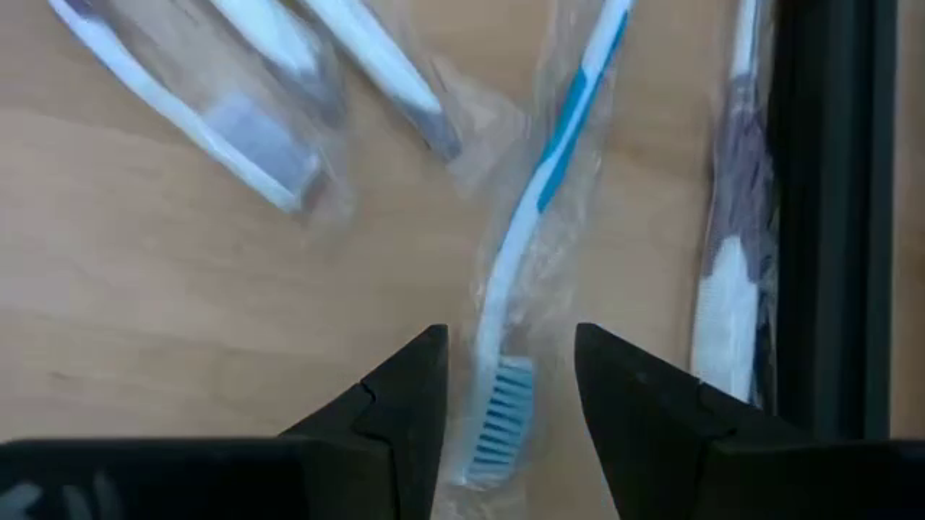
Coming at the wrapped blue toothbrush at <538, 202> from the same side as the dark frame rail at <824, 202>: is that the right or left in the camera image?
right

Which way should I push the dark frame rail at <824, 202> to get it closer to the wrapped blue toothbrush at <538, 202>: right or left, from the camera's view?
left

